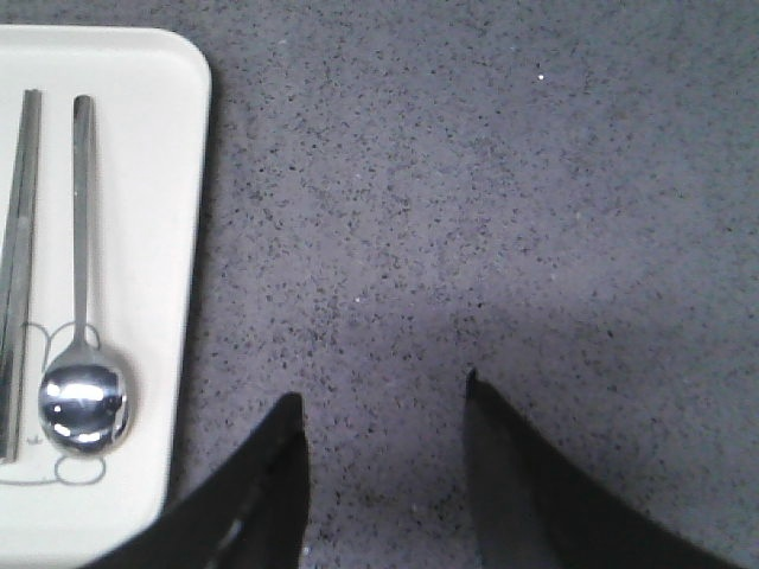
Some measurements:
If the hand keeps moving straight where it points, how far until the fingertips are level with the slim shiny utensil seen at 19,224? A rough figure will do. 169 millimeters.
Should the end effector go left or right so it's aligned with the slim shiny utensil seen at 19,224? Left.
